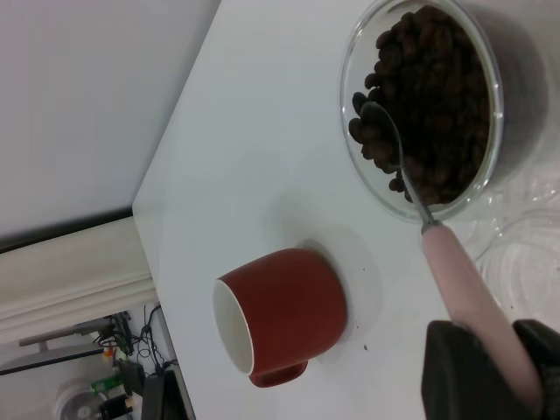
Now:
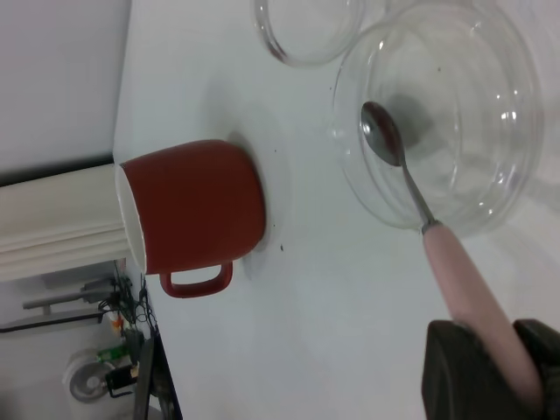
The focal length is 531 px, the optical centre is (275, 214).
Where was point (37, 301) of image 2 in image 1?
[33, 338]
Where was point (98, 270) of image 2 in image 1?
hidden
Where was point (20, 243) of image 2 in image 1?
[47, 301]
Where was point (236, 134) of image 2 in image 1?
[313, 241]
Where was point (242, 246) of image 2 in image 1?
[326, 342]
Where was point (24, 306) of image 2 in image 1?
[21, 343]
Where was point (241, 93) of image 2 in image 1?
[322, 211]
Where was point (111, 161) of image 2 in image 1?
[130, 214]
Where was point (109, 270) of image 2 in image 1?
hidden
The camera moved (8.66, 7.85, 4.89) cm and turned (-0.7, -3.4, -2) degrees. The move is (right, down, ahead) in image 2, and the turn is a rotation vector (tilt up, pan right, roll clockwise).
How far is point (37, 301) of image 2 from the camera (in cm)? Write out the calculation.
In image 1: (33, 338)
Lens distortion: small
Without the rotation = (33, 338) rotated by (0.7, 3.4, 2) degrees = (67, 320)
Disparity in x = 67 - 37 = 30 px
Pixels from centre = 67 - 275 = -208 px
Depth = (focal length * move right - pixels from centre * move ahead) / disparity = (531 * 8.66 - (-208) * 4.89) / 30 = (4598.46 - (-1017.12)) / 30 = 5615.58 / 30 = 187.2 cm
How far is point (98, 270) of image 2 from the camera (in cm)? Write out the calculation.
In image 1: hidden, so can't triangulate
Depth by eye ~ 206.9 cm
